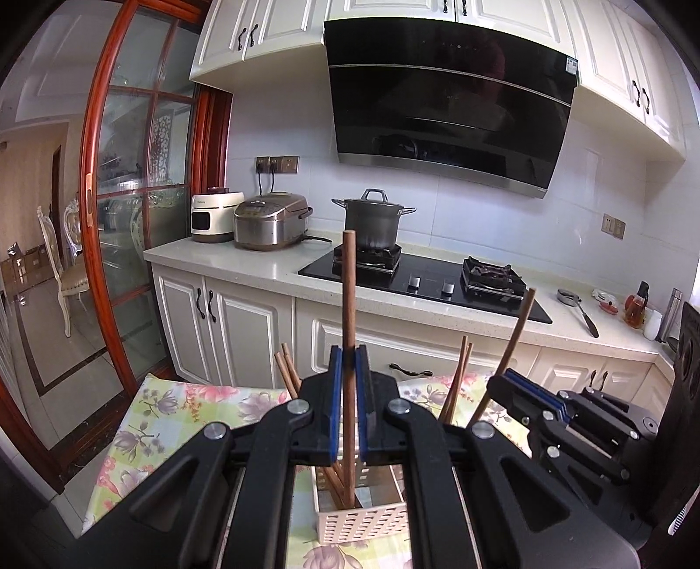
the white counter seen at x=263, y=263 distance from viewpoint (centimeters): 89.8
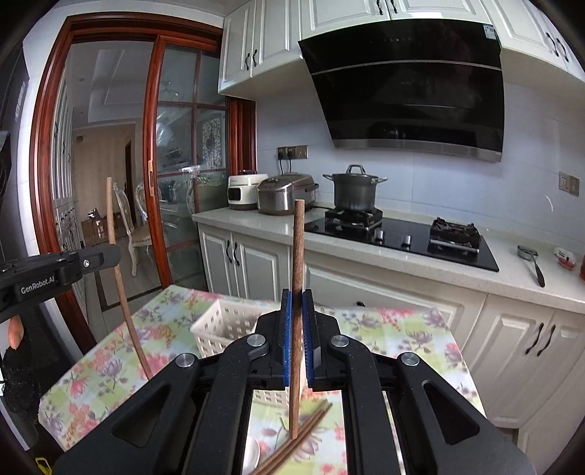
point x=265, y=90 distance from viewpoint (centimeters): 129.7
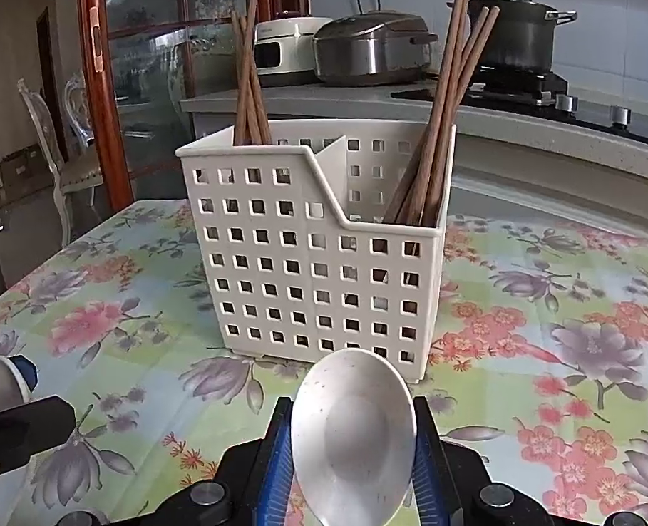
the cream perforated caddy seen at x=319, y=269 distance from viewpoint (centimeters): 24.9
